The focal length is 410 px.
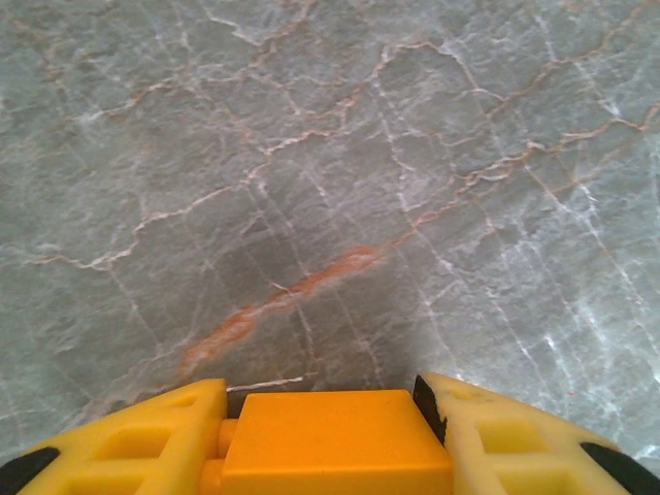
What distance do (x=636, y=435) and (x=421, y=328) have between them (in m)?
0.071

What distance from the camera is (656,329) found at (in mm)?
112

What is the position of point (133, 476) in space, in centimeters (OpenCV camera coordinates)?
(-2.7, 3.2, 5.7)

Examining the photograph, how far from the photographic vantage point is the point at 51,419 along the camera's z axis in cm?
9.0

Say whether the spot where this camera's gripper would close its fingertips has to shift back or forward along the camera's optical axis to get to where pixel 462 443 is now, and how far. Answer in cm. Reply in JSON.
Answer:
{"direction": "back", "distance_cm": 2.6}

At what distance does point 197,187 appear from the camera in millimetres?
93

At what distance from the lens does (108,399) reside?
3.61 inches

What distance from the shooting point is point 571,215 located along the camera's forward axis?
0.107 m

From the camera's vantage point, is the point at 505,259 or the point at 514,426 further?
the point at 505,259

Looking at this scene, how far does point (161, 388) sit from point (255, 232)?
1.66 inches

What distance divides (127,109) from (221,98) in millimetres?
21

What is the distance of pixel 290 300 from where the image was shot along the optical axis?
0.097 m

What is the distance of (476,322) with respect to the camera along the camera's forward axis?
0.341ft

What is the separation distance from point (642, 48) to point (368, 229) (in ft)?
0.293

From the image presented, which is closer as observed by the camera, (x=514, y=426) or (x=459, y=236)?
(x=514, y=426)

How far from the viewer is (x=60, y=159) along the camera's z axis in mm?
88

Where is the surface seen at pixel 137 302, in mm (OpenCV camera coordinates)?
(-43, 12, 92)

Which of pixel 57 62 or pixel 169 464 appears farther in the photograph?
pixel 57 62

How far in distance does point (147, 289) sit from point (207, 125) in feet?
0.131

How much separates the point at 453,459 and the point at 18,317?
0.309ft

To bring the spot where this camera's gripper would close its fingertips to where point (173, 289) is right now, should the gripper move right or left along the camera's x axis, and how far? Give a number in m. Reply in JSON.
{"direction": "left", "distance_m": 0.036}

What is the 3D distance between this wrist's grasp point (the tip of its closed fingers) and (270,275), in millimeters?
32

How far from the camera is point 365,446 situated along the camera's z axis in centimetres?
7.3

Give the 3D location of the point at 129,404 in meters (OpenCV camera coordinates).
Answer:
(-0.045, 0.036, 0.092)

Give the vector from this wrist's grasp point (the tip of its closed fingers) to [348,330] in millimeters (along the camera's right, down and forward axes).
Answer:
(4, -15, 6)
